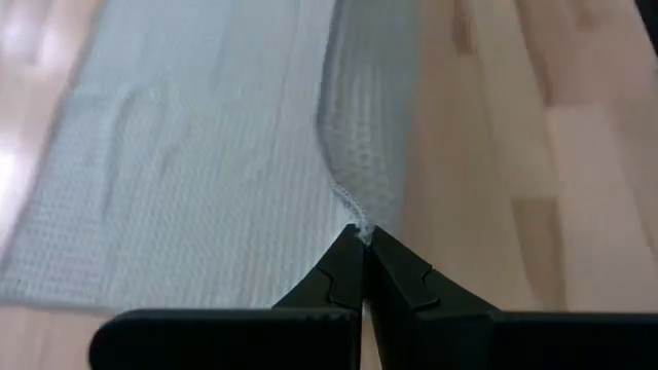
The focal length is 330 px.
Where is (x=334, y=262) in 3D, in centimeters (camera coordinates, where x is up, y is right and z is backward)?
(-1.7, 0.1, -7.7)

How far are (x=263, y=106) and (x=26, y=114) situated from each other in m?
0.224

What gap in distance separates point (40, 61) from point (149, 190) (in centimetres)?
19.2

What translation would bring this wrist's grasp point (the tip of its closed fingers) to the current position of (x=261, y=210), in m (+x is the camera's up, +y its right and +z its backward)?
(0.002, -0.064, -0.146)

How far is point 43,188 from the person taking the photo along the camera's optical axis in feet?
0.914

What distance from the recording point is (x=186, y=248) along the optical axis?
9.96 inches

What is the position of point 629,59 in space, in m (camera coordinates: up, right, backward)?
(0.105, 0.244, -0.270)

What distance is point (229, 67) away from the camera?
11.74 inches

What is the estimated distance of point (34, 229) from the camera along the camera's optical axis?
268 millimetres

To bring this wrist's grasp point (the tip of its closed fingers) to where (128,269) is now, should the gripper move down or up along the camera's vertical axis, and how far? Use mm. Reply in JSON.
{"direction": "down", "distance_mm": 43}

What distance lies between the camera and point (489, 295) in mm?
225

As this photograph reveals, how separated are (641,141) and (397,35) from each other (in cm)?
20.8

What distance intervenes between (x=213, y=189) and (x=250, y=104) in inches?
3.13

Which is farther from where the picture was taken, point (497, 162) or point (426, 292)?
point (497, 162)

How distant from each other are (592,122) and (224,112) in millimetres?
296

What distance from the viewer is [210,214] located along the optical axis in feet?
0.846

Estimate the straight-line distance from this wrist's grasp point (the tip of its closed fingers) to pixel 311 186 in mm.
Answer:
151

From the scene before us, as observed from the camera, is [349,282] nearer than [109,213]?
Yes

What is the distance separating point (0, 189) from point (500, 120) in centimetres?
42.0

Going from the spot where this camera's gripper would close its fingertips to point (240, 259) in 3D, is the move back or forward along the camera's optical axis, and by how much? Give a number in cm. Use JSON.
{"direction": "forward", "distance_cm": 13.7}

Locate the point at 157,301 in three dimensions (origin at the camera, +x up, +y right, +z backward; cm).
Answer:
(-8.4, -12.8, -24.3)

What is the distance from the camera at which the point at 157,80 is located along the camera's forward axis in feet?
0.986

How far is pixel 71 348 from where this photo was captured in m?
0.235

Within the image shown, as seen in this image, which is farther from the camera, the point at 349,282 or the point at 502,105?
the point at 502,105

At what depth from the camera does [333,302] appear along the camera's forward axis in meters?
0.061
